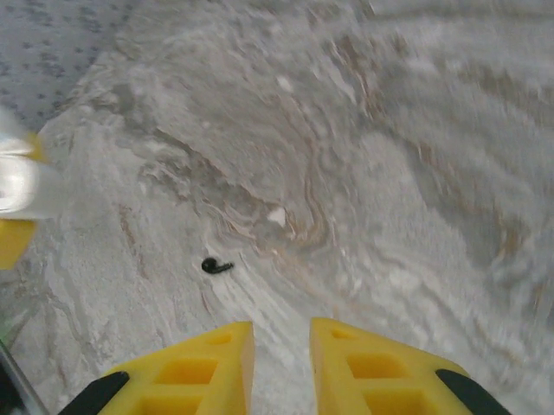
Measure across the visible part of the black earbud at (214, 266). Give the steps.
Real size ≈ 2.7 cm
Edge pixels: (202, 263), (227, 270)
Apparent size = √((227 - 202)² + (270 - 263)²) = 26 px
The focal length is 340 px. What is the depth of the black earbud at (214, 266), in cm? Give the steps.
Depth = focal length × real size / apparent size = 340 × 2.7 / 26 = 35.3 cm
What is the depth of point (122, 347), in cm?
34.9
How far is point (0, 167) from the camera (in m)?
0.116
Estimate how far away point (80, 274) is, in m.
0.417
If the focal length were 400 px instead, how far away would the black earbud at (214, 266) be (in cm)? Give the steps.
Depth = focal length × real size / apparent size = 400 × 2.7 / 26 = 41.5 cm
